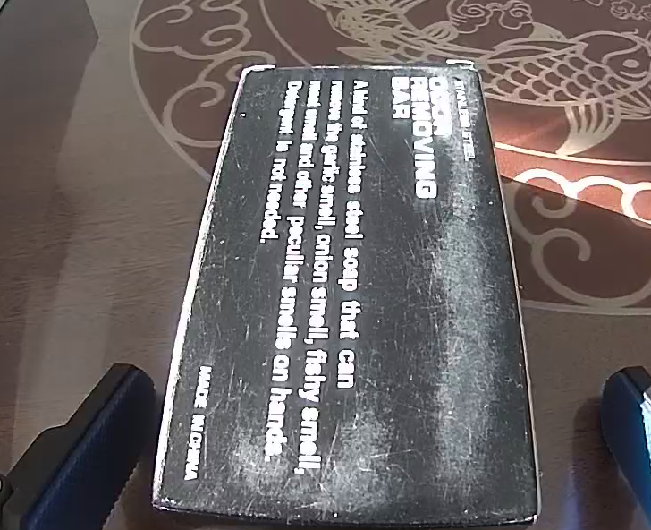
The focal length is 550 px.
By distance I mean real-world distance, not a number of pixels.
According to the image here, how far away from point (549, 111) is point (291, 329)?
119mm

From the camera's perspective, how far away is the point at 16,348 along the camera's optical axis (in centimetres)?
13.0

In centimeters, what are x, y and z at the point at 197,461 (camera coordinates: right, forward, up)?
(-2.0, 7.9, -3.0)

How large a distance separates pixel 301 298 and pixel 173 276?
0.06m

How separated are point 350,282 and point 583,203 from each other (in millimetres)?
83

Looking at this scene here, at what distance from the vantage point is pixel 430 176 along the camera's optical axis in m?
0.11

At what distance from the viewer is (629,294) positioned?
4.89 inches

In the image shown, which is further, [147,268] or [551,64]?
[551,64]

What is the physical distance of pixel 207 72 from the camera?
0.18m

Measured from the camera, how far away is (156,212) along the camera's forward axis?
0.15 metres

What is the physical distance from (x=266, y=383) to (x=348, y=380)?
0.01m

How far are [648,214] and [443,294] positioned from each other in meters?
0.09

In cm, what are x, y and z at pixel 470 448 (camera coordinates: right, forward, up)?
(2.1, 7.7, -2.8)

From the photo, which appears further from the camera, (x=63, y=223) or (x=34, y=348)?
(x=63, y=223)

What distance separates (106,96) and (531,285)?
0.506 ft

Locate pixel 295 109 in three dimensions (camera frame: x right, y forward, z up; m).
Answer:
(-0.007, 0.119, 0.034)

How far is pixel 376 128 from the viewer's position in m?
0.12

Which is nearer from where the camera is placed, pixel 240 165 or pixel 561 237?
pixel 240 165

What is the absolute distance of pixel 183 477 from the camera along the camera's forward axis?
7.8 cm

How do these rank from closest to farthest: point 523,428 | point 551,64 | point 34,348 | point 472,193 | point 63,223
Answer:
1. point 523,428
2. point 472,193
3. point 34,348
4. point 63,223
5. point 551,64

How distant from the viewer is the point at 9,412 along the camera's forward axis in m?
0.12

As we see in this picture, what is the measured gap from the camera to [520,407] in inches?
3.14

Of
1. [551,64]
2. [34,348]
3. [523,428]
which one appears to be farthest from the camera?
[551,64]
